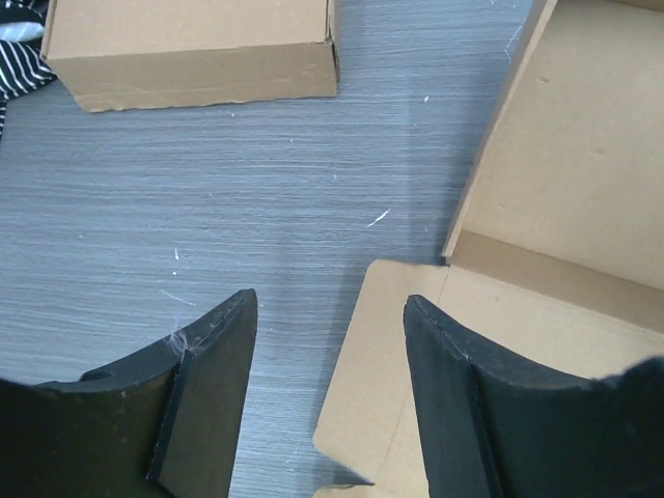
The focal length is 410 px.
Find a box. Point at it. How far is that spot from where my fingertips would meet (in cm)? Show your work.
Where the fingertips would meet: at (326, 297), depth ≈ 14.9 cm
Box: at (122, 54), depth ≈ 34.9 cm
Ahead = object depth − fingertip depth = 34.9 − 14.9 = 20.0 cm
Right of the fingertips ≈ -17.9 cm
Down from the fingertips ≈ -18.7 cm
Total distance = √(ahead² + right² + down²) = √(20.0² + (-17.9)² + (-18.7)²) = 32.7 cm
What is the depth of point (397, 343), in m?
0.336
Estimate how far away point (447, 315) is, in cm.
11.7
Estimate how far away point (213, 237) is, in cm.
37.2
